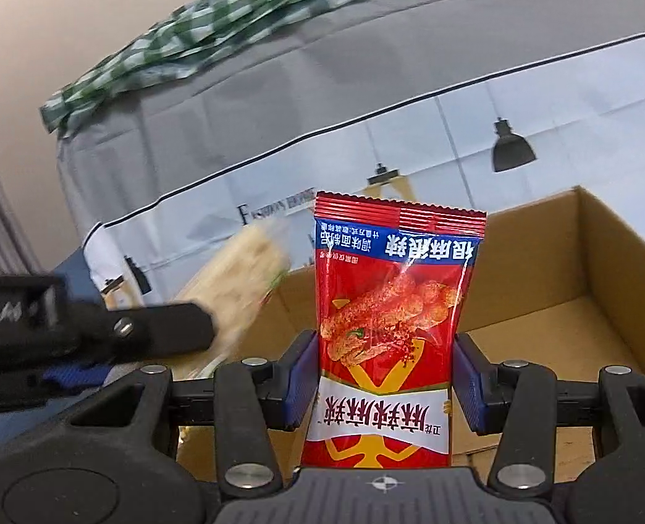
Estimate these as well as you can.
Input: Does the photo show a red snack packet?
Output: yes
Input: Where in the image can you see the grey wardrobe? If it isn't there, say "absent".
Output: absent
